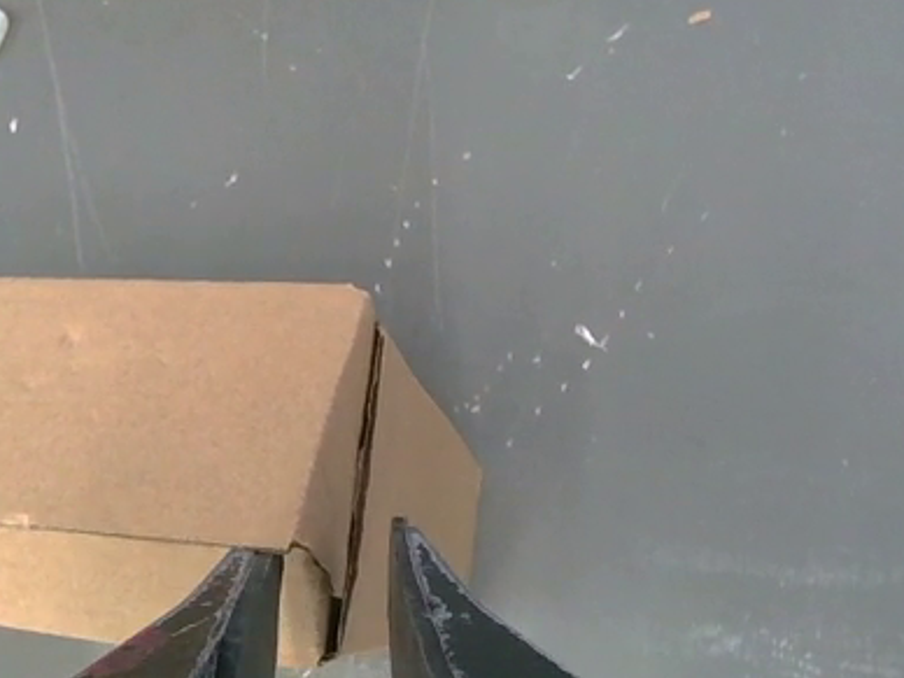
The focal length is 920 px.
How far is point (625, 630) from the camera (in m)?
0.319
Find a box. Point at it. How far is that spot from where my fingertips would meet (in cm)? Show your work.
Where the fingertips would meet: pixel (333, 544), depth ≈ 14.9 cm
Box: pixel (8, 453), depth ≈ 15.6 cm
Forward = object depth − fingertip depth = 15.6 − 14.9 = 0.7 cm
Right of the fingertips ≈ -5.6 cm
Down from the fingertips ≈ -1.5 cm
Total distance = √(forward² + right² + down²) = √(0.7² + (-5.6)² + (-1.5)²) = 5.8 cm
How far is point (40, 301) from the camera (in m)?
0.175
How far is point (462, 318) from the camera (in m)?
0.351
